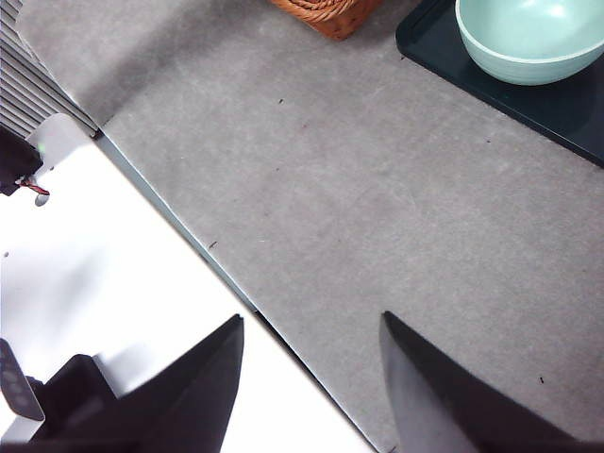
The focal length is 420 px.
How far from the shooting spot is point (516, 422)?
0.07m

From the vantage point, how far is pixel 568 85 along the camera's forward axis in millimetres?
340

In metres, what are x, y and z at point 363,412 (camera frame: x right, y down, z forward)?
(0.038, 0.131, 0.297)

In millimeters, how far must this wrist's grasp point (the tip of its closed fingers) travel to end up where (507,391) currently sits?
214

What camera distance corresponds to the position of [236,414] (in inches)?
12.67

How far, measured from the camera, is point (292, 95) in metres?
0.42

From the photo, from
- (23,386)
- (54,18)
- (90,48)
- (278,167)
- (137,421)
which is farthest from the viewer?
(54,18)

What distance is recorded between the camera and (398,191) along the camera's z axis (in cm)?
35.1

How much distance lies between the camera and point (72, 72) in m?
0.55

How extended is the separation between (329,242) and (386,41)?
0.21 m

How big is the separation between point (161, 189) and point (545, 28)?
14.95 inches

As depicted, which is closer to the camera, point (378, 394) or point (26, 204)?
point (378, 394)

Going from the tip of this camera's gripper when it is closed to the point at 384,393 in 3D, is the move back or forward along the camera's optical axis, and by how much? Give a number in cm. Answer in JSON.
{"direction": "forward", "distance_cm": 17.5}

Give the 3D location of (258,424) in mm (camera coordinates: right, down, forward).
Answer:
(-38, 146, 314)

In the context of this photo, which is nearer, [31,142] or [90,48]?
[31,142]

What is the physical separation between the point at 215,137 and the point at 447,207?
0.786ft

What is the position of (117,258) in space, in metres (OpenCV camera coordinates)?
(-0.185, 0.032, 0.411)

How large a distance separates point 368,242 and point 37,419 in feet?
0.82

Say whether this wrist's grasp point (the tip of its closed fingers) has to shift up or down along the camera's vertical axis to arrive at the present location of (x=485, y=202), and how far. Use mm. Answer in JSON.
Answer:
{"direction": "up", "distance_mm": 47}

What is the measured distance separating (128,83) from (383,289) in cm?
39.1

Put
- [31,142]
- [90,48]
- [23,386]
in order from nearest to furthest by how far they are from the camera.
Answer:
[23,386] < [31,142] < [90,48]

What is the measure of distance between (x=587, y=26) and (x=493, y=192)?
6.25 inches

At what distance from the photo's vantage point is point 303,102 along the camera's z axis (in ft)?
1.37

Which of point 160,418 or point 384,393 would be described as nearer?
point 160,418

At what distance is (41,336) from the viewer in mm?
403

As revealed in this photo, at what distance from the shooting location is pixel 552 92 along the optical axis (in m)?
0.34

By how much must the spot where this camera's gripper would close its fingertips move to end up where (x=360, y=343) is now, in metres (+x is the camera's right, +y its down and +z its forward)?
(0.036, 0.058, 0.192)
